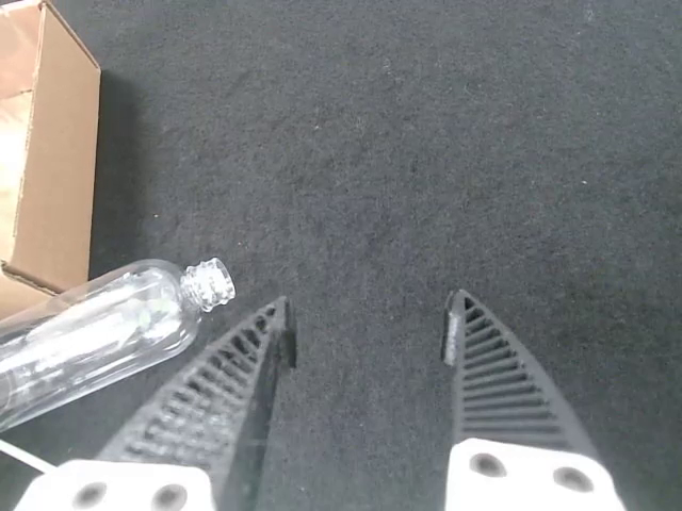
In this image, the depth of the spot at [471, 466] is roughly 8 centimeters.
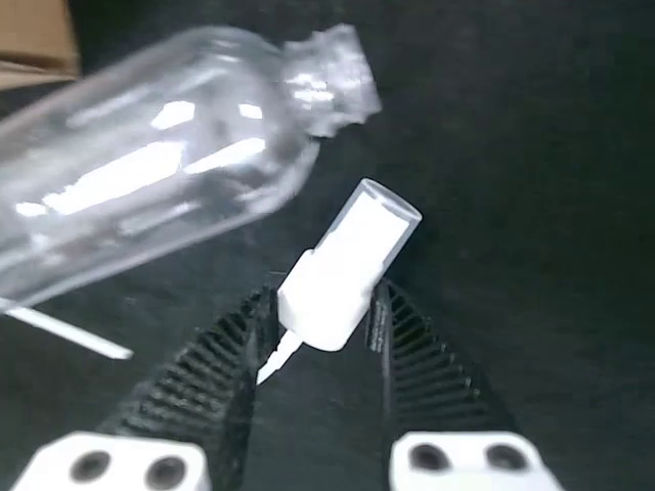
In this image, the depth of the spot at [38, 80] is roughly 12 centimeters.
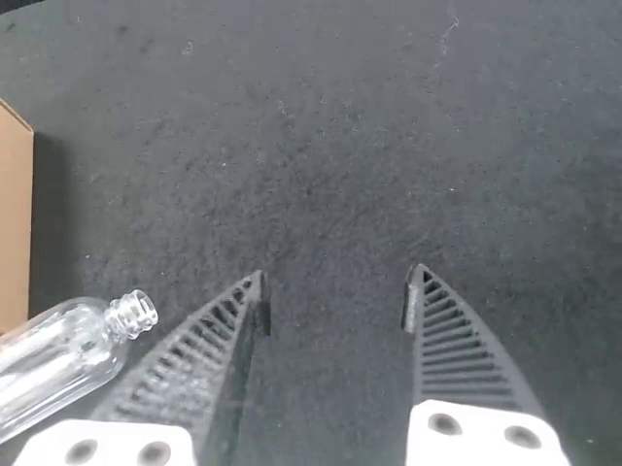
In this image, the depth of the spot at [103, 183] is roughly 28 centimeters.
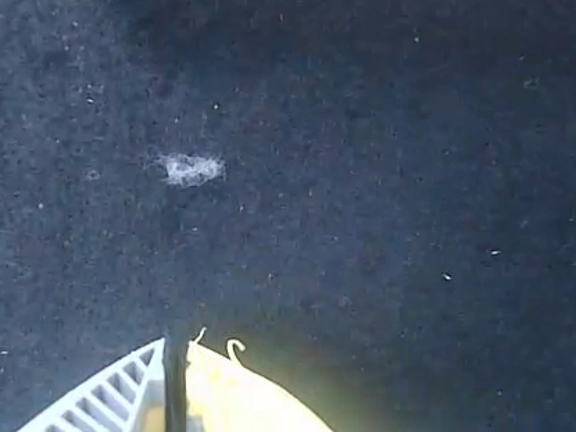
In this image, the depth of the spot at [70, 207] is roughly 15 centimeters.
